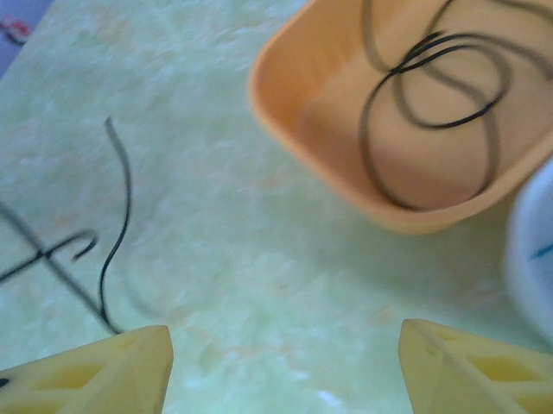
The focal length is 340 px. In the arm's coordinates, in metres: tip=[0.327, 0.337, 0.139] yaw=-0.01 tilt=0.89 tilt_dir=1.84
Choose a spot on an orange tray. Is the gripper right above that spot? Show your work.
Orange tray: pixel (346, 164)
Spot straight below the gripper: (353, 345)
Gap right in the picture ≈ 0.009 m, after correcting for the viewing angle (in raw pixels, the point is left of the landing spot)
Gap up in the picture ≈ 0.117 m
Picture right, in the arm's axes = (cos(yaw), sin(yaw)) = (cos(-0.01), sin(-0.01)) = (1.000, -0.010)
Picture up, in the arm's axes = (-sin(yaw), cos(yaw)) = (0.010, 1.000)
Move = gap right × picture right + gap up × picture up = 0.009 × (1.000, -0.010) + 0.117 × (0.010, 1.000) = (0.010, 0.117) m
New position = tip + move = (0.327, 0.337) + (0.010, 0.117) = (0.337, 0.454) m
Distance to move = √(0.010² + 0.117²) = 0.117 m
Lined up (within 0.02 m)? 0.117 ≥ 0.02, so no
